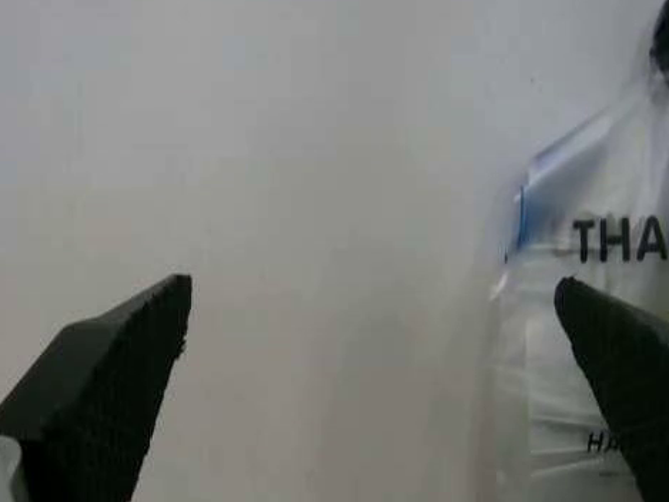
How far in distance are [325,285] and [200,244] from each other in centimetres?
14.6

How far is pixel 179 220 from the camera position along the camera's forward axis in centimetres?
51.9

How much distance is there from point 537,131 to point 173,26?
0.380 metres

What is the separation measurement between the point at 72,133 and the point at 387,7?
358 mm

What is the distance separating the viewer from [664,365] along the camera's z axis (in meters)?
0.086

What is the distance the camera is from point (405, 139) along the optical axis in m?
0.480

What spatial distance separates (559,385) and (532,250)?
0.098 meters

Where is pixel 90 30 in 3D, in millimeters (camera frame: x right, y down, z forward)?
(-261, -176, 502)

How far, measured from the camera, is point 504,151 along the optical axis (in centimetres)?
47.1

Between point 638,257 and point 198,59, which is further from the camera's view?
point 198,59

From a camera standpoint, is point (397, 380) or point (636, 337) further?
point (397, 380)

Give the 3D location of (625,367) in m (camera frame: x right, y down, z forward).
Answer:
(0.062, 0.019, 0.097)

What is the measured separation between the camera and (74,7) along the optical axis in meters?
0.501

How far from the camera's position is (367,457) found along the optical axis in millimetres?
532

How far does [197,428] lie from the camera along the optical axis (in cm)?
55.2

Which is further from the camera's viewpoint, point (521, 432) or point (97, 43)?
point (97, 43)

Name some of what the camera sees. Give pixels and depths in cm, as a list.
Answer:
- garbage bag (654, 280): 42.5 cm

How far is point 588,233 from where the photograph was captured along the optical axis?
16.77 inches
